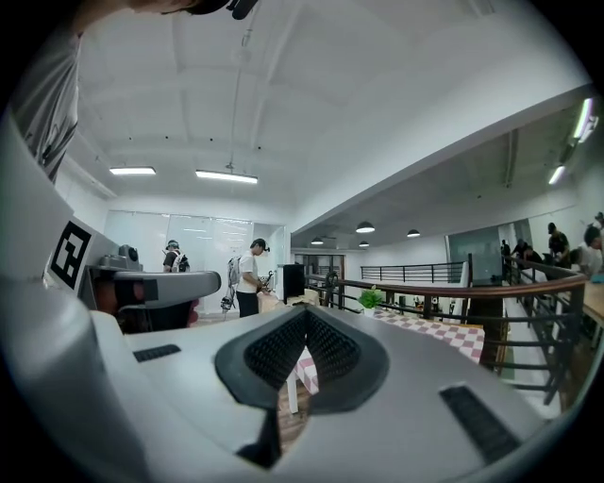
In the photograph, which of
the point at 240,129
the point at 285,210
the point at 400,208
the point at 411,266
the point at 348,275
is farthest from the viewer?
the point at 348,275

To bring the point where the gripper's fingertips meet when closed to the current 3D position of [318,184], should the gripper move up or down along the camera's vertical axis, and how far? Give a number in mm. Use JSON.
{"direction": "up", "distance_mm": 1181}

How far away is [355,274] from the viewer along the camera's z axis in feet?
26.953

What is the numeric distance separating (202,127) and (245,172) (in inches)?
63.19

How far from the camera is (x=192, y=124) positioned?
182.1 centimetres

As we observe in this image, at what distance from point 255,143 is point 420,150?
2.989 meters

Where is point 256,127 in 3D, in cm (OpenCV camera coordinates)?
(-95.4, -211.2, 224.6)

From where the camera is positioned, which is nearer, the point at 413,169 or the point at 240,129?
the point at 413,169

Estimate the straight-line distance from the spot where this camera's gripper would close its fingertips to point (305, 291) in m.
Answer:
2.211

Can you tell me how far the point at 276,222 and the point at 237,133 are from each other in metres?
2.352

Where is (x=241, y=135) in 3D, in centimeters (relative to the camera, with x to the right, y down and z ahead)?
(-132.0, -209.2, 238.3)

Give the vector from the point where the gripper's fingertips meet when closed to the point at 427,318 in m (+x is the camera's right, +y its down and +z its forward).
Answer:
(1.071, 0.653, 0.830)

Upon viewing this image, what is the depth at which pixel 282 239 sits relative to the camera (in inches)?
158.73

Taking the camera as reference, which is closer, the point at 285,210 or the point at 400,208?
the point at 285,210

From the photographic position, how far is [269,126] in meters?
2.294

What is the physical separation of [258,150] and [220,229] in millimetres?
2133

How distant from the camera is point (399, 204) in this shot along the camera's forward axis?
4.860 metres

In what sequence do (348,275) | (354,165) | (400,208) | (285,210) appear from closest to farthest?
(354,165) < (285,210) < (400,208) < (348,275)

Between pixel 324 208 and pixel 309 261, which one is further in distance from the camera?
pixel 309 261

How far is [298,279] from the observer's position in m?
1.989

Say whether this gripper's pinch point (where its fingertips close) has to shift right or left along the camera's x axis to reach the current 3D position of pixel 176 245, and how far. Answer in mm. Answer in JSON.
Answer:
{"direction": "left", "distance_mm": 2220}

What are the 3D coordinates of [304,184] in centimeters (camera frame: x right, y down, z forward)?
(-4.9, -139.6, 355.8)

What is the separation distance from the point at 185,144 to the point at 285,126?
2.236 meters

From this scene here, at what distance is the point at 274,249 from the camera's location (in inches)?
175.49

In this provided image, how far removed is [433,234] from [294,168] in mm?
6031

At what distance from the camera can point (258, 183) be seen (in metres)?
3.807

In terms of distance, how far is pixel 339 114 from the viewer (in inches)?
80.04
